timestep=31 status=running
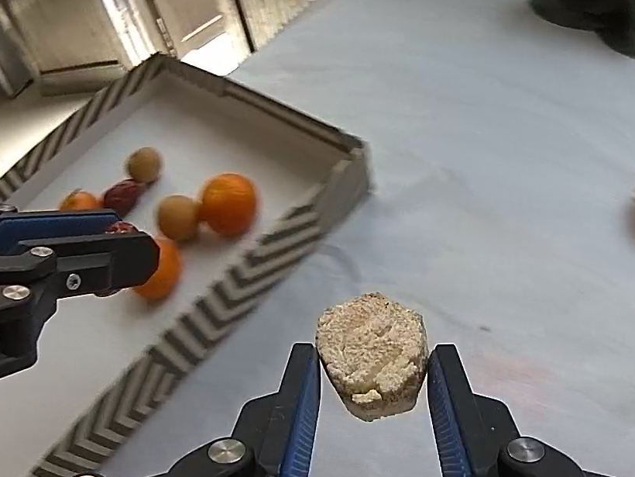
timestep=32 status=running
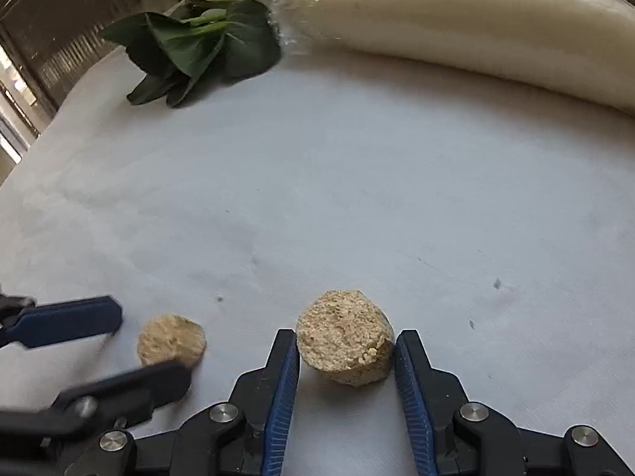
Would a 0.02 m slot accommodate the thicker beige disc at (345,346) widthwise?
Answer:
No
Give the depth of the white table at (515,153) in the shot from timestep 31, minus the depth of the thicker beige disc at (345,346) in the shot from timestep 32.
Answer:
0.159 m
